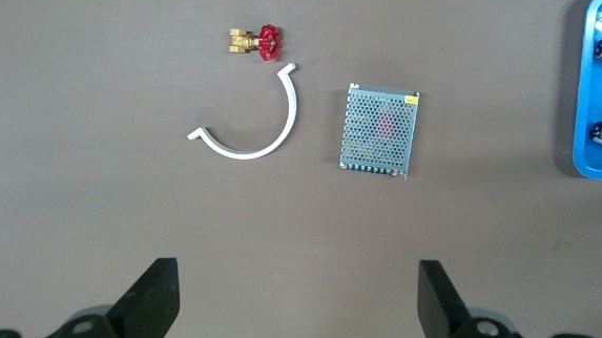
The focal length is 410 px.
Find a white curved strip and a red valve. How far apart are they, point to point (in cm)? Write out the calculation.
White curved strip: at (202, 133), depth ≈ 62.5 cm
Red valve: at (270, 35), depth ≈ 58.0 cm
Offset across the image ≈ 18.0 cm
Depth offset = 62.5 - 58.0 = 4.5 cm
Distance = √(offset across the image² + depth offset²) = √(18.0² + 4.5²) = 18.6 cm
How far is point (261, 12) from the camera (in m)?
0.61
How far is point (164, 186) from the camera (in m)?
0.66
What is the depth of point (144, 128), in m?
0.65
